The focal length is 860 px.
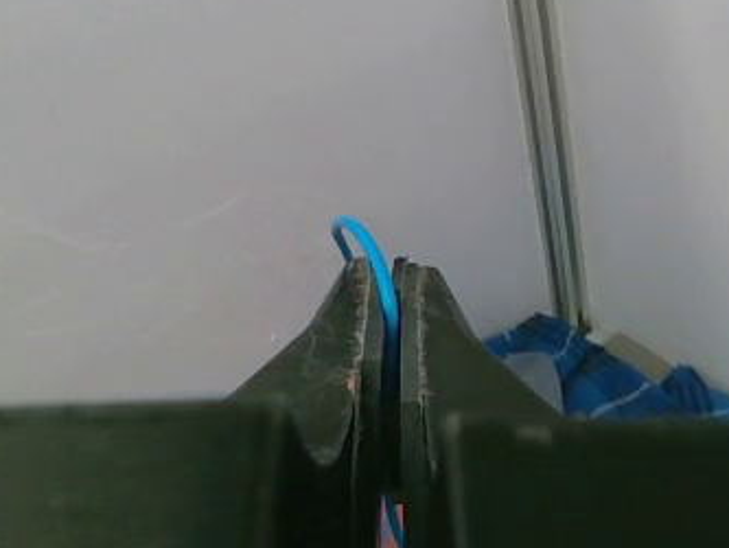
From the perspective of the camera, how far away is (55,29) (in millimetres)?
545

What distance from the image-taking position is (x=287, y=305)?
0.736m

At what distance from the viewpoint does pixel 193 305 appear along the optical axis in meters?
0.689

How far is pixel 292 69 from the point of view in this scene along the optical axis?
2.092ft

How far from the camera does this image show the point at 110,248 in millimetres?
633

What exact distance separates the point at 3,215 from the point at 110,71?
120 millimetres

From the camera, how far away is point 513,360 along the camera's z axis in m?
0.780

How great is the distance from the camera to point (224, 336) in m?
0.717

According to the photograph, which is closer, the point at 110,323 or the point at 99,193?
the point at 99,193

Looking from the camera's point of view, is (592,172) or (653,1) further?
(592,172)

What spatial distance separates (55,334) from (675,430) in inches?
25.71

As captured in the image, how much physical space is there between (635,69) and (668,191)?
11.0 centimetres

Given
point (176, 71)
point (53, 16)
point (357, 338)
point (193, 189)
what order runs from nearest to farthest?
point (357, 338)
point (53, 16)
point (176, 71)
point (193, 189)

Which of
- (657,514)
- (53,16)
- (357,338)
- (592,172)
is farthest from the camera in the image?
(592,172)

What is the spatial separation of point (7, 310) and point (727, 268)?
54.7 cm

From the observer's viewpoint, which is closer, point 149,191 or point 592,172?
point 149,191

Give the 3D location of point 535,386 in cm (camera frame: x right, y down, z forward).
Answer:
(14.8, 9.6, 74.8)

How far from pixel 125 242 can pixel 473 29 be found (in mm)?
328

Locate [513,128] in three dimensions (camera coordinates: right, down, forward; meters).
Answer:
(0.137, -0.134, 0.772)

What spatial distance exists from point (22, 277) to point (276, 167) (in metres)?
0.197

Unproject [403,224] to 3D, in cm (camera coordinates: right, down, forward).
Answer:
(3.5, -4.4, 75.8)

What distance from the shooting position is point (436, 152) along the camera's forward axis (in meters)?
0.741

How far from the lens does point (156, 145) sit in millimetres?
615
